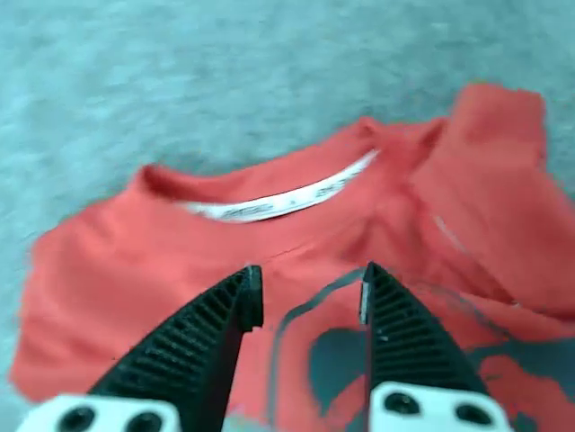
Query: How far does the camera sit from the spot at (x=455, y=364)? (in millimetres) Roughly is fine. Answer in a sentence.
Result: It's 87 mm away.
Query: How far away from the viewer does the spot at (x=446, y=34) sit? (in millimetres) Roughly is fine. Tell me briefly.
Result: About 195 mm.
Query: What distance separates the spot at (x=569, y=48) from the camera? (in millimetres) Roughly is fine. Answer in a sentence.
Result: Its depth is about 190 mm.
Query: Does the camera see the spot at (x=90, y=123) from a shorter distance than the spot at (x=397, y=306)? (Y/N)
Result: N
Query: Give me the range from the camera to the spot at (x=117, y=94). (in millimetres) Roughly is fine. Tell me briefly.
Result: Somewhere near 210 mm.
